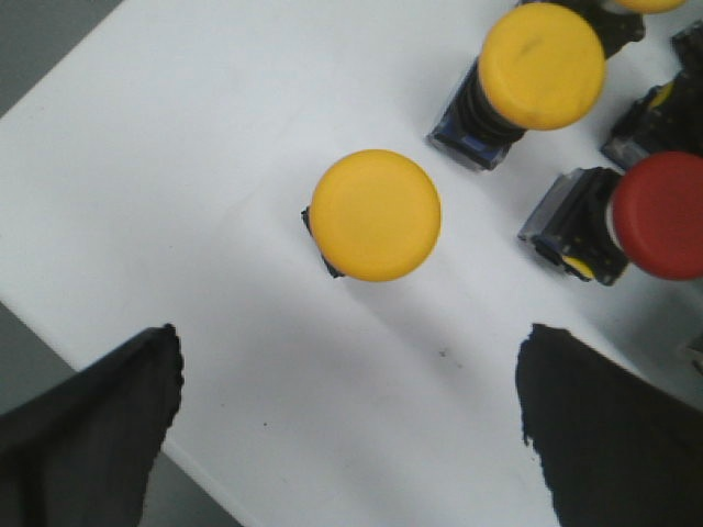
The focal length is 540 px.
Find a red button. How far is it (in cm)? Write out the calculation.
Pixel: (657, 200)
Edge pixels: (657, 154), (657, 276)
Size in pixels = 276 - 154 = 122 px
Real size ≈ 3.6 cm
Distance from the camera = focal length · real size / size in pixels = 540 · 3.6 / 122 = 15.9 cm
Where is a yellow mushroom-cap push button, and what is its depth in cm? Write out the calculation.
Pixel: (371, 216)
Edge pixels: (345, 157), (406, 274)
Size in pixels = √((406 - 345)² + (274 - 157)²) = 132 px
Real size ≈ 3.8 cm
Distance from the camera = focal length · real size / size in pixels = 540 · 3.8 / 132 = 15.5 cm
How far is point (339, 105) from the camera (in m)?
0.229
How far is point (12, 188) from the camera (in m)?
0.216
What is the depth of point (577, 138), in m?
0.237
